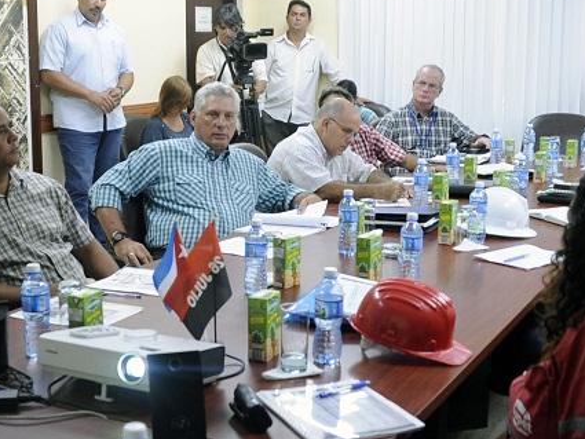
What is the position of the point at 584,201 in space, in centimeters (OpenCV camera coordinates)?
(53, -3, 163)

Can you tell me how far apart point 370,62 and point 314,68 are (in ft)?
1.54

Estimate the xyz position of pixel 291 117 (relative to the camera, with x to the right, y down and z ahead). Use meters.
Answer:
(-0.01, -0.79, 6.95)

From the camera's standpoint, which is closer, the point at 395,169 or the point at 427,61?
the point at 395,169

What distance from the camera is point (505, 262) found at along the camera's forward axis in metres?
2.81

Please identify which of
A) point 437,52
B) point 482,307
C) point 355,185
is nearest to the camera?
point 482,307

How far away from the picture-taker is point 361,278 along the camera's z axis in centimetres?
254

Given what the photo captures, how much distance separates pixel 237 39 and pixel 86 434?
4927 millimetres

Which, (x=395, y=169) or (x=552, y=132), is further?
(x=552, y=132)

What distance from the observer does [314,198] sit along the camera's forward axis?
144 inches

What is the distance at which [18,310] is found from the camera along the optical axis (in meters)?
2.30

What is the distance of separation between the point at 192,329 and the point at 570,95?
5.24 meters

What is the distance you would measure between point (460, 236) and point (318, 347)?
53.3 inches

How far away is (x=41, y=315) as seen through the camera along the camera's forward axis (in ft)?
6.59

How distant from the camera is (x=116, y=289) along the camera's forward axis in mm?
2465

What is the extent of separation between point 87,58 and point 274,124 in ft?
6.63

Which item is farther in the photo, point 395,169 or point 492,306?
point 395,169

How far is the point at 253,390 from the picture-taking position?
1.77 m

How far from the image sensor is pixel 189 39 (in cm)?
671

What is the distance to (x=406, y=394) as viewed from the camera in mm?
1758

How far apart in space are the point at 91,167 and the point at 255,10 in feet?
8.52

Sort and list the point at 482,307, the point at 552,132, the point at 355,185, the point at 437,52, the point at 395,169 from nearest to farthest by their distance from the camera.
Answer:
1. the point at 482,307
2. the point at 355,185
3. the point at 395,169
4. the point at 552,132
5. the point at 437,52

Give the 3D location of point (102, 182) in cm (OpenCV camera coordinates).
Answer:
(-69, -14, 330)
